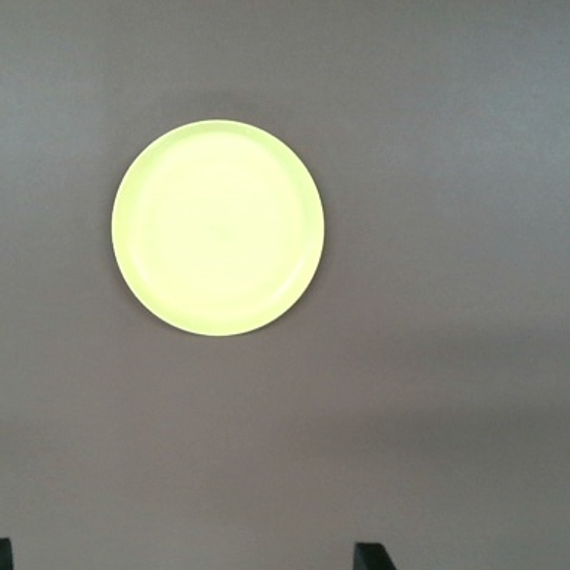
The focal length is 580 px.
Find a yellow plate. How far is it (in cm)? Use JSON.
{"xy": [220, 226], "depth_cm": 51.7}
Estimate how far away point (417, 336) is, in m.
0.541
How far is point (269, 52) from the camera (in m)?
0.488
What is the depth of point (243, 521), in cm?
58.5
